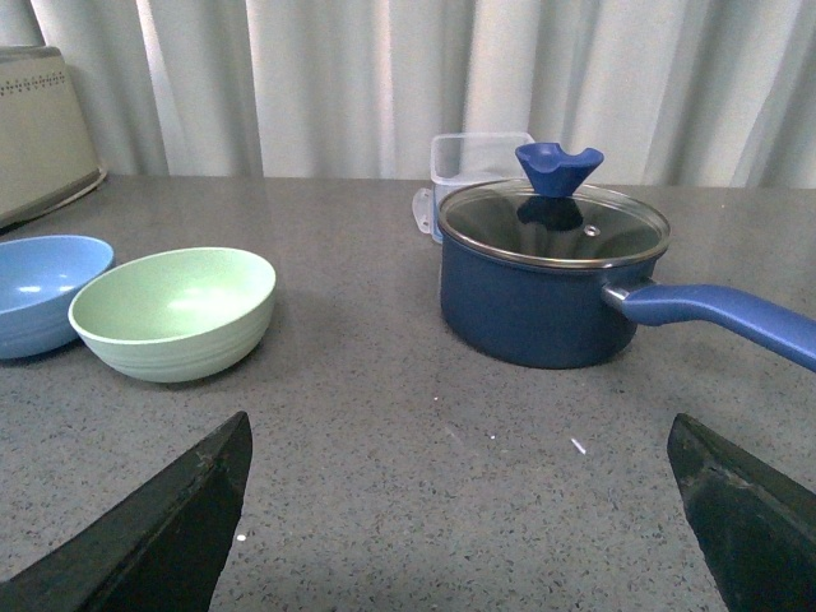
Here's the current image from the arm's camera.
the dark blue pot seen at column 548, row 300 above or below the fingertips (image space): above
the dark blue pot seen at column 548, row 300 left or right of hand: right
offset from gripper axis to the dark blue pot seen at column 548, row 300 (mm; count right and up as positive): [83, -90]
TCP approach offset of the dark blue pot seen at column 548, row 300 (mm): 217
